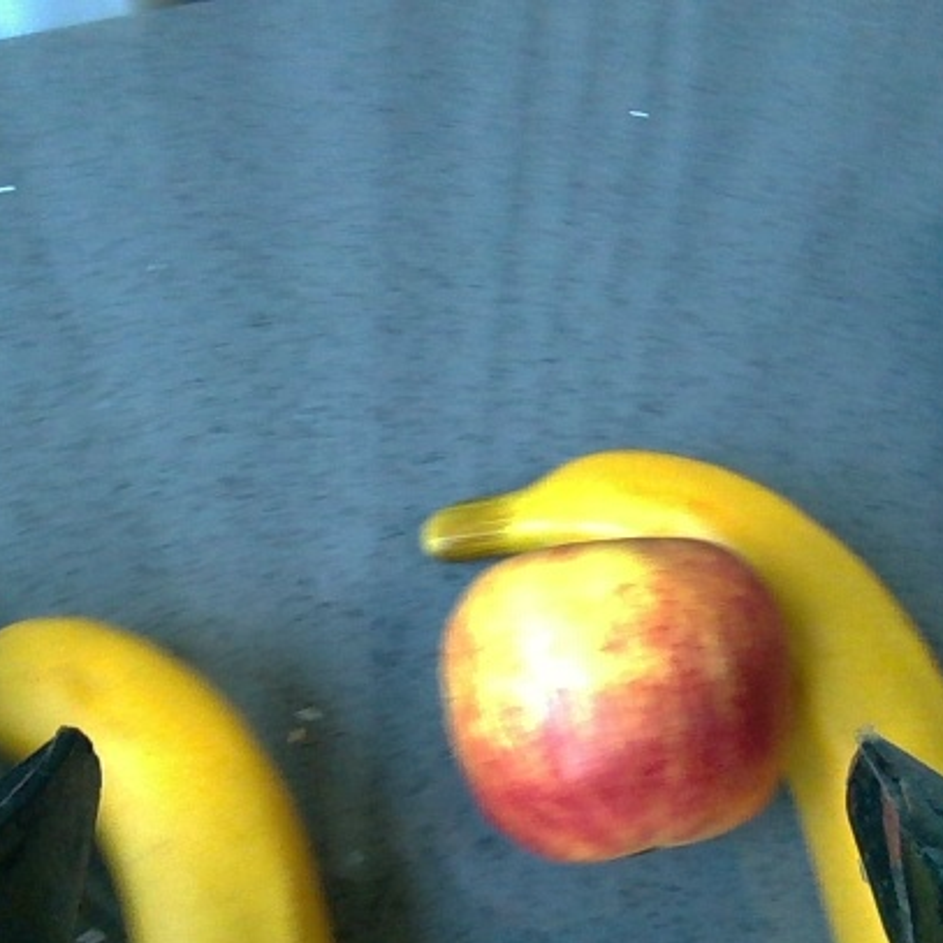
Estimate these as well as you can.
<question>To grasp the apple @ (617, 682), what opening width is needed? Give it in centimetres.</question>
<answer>6.9 cm</answer>
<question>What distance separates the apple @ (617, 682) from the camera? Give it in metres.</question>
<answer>0.170 m</answer>
